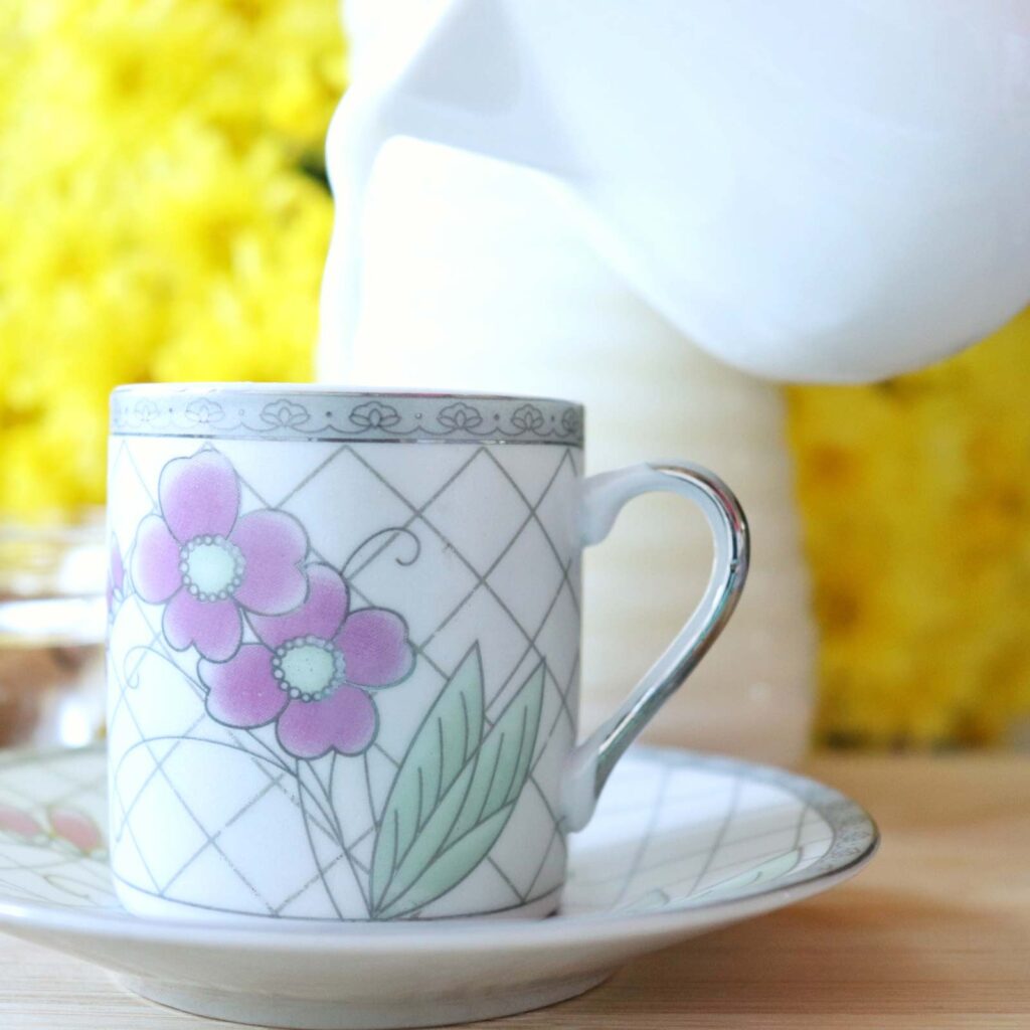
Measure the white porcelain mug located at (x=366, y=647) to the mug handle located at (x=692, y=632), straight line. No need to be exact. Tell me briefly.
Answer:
2 in or so.
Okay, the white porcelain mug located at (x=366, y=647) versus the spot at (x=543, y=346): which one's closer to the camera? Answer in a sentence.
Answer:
The white porcelain mug located at (x=366, y=647) is closer.
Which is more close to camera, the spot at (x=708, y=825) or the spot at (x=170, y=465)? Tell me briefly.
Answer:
Closer: the spot at (x=170, y=465)
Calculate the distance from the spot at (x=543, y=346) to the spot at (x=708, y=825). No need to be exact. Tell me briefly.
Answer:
Straight line: 3 in.
